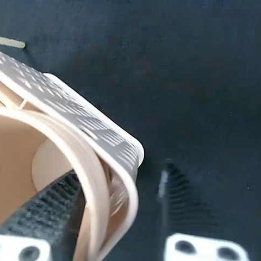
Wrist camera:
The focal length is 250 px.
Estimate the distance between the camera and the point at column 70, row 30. 0.244 m, roughly.
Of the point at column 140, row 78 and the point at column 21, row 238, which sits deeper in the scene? Farther: the point at column 140, row 78
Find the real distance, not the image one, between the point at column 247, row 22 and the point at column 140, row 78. Around 0.108 m.
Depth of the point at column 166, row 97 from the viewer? The point at column 166, row 97 sits about 0.244 m away.
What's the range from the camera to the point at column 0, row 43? Its depth is about 0.249 m.
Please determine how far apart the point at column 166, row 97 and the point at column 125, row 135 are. I get 0.054 m.
